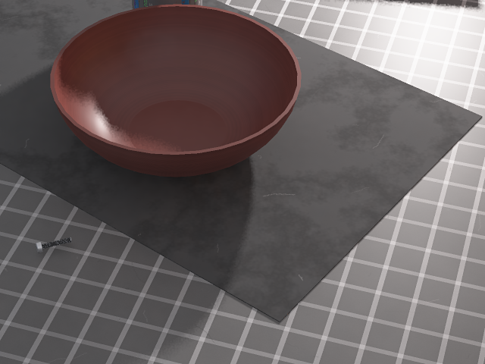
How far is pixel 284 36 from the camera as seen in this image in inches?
42.59

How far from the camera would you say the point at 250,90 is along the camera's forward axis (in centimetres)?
99.3

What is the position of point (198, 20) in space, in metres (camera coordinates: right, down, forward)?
(-0.037, -0.133, 1.012)

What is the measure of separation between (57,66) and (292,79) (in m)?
0.182

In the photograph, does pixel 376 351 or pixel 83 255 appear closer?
pixel 376 351

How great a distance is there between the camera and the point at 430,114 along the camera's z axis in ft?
3.288

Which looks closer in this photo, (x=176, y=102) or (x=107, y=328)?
(x=107, y=328)

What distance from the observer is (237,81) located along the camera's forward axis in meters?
1.002

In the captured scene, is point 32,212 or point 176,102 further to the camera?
point 176,102

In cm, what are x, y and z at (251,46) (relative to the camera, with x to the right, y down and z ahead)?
(0.8, -11.1, 99.8)

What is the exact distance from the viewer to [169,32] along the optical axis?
3.329 feet

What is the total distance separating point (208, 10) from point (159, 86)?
75 mm

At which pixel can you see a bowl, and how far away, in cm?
(176,88), 101.1 cm

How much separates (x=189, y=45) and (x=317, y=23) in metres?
0.141

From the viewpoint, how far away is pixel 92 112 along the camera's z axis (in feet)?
3.180

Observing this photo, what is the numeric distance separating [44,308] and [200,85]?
26.2 centimetres

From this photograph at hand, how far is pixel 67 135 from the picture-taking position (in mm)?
973

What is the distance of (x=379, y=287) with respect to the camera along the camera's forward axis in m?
0.856
